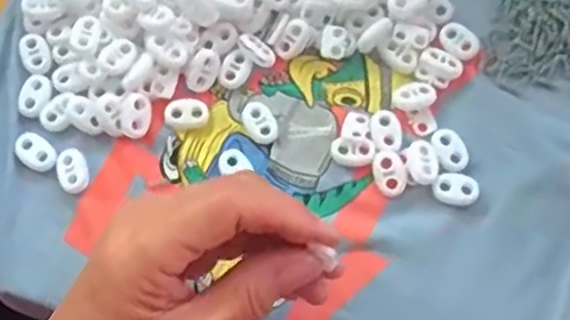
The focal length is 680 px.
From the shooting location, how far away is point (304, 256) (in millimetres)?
265

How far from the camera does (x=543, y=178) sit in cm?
34.4

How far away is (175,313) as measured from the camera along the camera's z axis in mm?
255

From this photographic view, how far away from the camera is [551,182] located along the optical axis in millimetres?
344

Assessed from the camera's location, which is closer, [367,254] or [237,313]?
[237,313]

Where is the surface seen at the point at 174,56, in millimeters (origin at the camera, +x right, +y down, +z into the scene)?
(-57, -53, 341)

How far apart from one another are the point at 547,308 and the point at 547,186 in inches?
2.30

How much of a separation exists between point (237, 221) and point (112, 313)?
5.6 centimetres

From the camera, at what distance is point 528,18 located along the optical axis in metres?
0.363

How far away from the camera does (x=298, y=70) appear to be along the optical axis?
0.356 metres

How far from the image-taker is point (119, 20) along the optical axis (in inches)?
13.50

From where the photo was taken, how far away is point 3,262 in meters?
0.326

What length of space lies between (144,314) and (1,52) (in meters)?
0.180

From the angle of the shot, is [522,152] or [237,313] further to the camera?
[522,152]

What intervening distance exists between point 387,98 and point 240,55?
0.263ft

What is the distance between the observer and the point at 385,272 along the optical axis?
335 mm

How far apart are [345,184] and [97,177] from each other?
0.124 metres

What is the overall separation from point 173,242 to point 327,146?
0.410ft

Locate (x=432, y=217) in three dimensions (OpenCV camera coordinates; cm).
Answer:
(7.3, 2.8, 34.1)

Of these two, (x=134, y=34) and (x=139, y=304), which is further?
(x=134, y=34)

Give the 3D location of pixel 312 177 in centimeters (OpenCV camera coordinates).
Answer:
(1.4, 0.9, 34.4)
